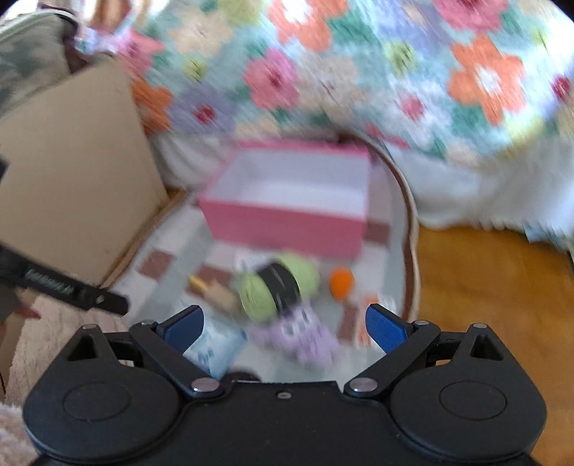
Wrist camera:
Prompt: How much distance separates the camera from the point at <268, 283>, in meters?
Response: 0.343 meters

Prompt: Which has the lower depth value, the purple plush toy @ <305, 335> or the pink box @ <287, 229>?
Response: The purple plush toy

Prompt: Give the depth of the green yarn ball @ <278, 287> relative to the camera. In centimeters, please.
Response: 34.2 centimeters

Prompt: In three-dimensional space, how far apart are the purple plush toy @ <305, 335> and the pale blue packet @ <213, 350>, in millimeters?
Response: 130 millimeters

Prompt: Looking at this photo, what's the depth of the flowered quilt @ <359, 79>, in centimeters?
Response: 38.0 centimeters

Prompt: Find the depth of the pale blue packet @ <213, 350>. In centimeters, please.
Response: 34.8 centimeters

